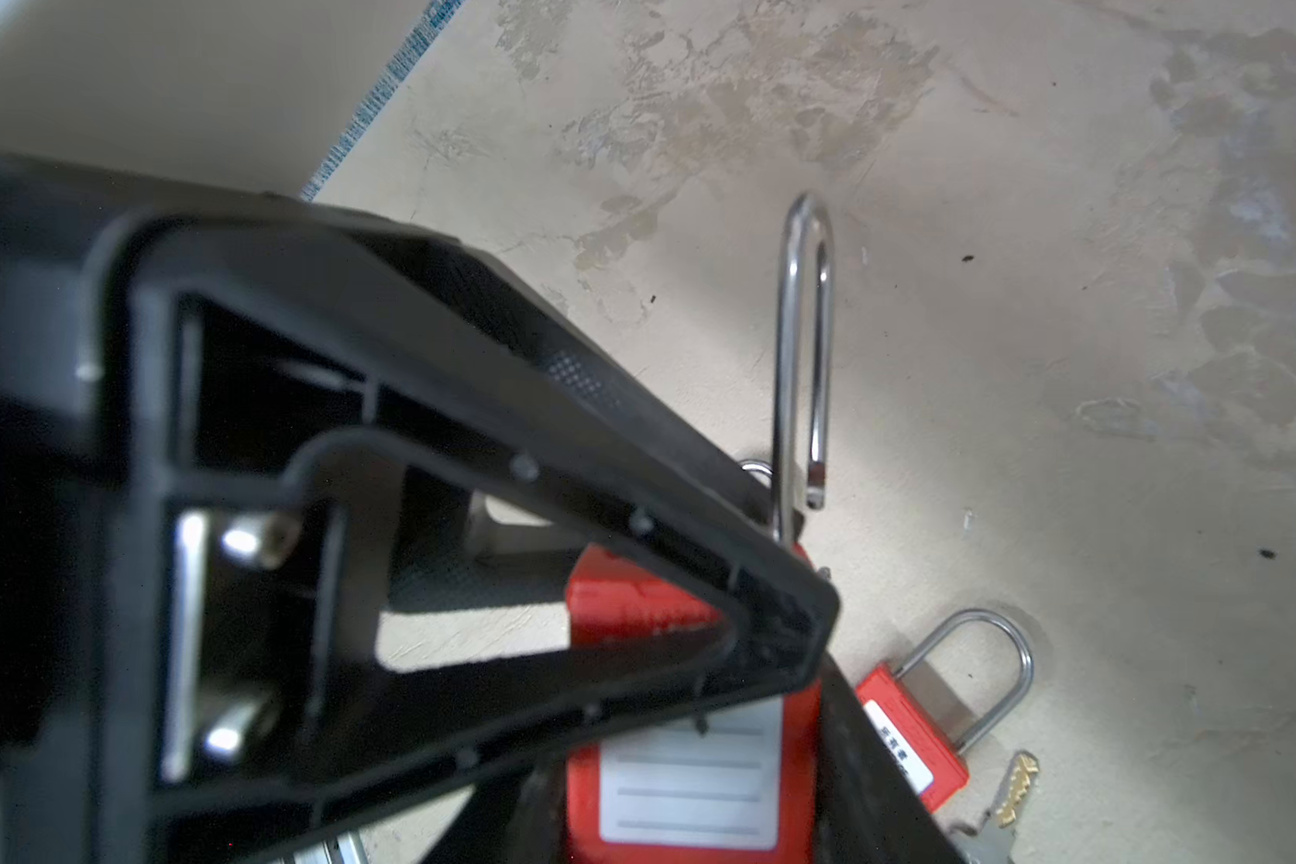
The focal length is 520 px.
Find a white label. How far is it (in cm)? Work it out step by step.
Pixel: (691, 791)
Opposite edges: (599, 767), (779, 773)
Span in the image = √((779 - 599)² + (773 - 767)²) = 180 px
Real span ≈ 2.7 cm
Distance = focal length × real span / span in the image = 520 × 2.7 / 180 = 7.8 cm
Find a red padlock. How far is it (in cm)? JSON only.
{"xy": [928, 755], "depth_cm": 17.1}
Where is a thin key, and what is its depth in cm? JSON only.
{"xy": [1005, 814], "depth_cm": 17.4}
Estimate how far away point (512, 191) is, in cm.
37.0
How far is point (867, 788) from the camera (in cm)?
6.5
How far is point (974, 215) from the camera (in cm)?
23.5
